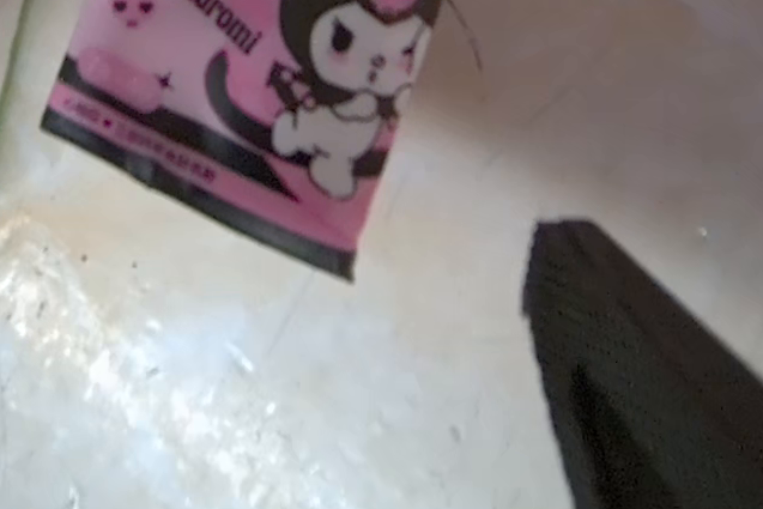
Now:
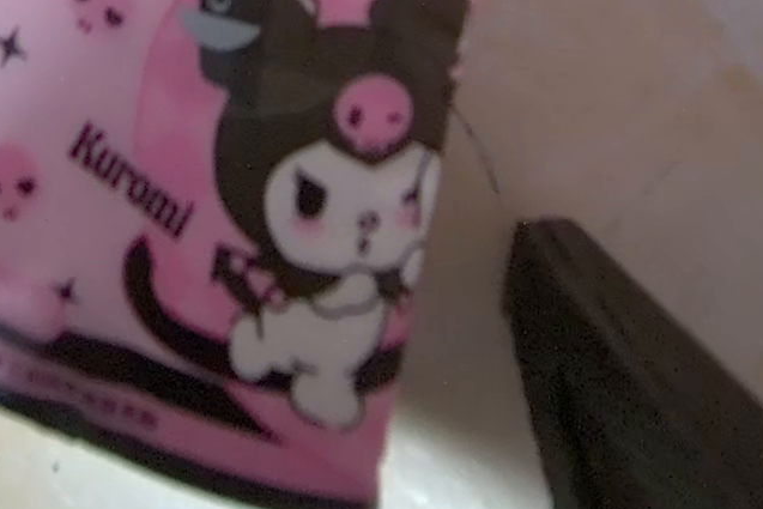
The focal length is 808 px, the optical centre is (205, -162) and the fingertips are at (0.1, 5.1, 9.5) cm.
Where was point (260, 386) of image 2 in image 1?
[289, 160]
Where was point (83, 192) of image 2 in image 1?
[185, 15]
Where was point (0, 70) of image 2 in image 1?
out of view
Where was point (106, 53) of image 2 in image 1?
out of view
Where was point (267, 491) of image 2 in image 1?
[283, 234]
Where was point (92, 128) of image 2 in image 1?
out of view
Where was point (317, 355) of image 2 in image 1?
[331, 145]
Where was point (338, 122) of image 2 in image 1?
out of view
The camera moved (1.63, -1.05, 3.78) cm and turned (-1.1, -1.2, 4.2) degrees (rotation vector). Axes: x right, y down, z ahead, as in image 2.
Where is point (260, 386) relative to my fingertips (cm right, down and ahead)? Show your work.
Match in image 1: (289, 160)
Lens distortion: small
Without the rotation = (289, 160) rotated by (1.1, 1.2, -4.2) degrees = (328, 135)
Parallax in y = 135 - 386 = -251 px
Pixels from centre = 135 - (-162) = 297 px
Depth = (focal length * move down - pixels from centre * move ahead) / parallax = (808 * (-1.05) - 297 * 3.78) / (-251) = (-848.4 - 1122.66) / (-251) = -1971.06 / (-251) = 7.9 cm
Right of the camera: about 0.5 cm
Down from the camera: about 5.0 cm
From the fingertips = (right, down, depth) - fingertips = (0.5, 5.0, 7.9) - (0.1, 5.1, 9.5) = (0.4, -0.1, -1.6) cm
Would closing now pinch that exact spot? yes
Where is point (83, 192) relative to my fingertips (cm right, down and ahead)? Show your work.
Match in image 1: (185, 15)
Lens distortion: small
Without the rotation = (185, 15) rotated by (1.1, 1.2, -4.2) degrees = (214, -1)
Parallax in y = -1 - 192 = -193 px
Pixels from centre = -1 - (-162) = 161 px
Depth = (focal length * move down - pixels from centre * move ahead) / parallax = (808 * (-1.05) - 161 * 3.78) / (-193) = (-848.4 - 608.58) / (-193) = -1456.98 / (-193) = 7.5 cm
Right of the camera: about -1.1 cm
Down from the camera: about 3.1 cm
From the fingertips = (right, down, depth) - fingertips = (-1.1, 3.1, 7.5) - (0.1, 5.1, 9.5) = (-1.2, -2.0, -2.0) cm
Would closing now pinch that exact spot? no
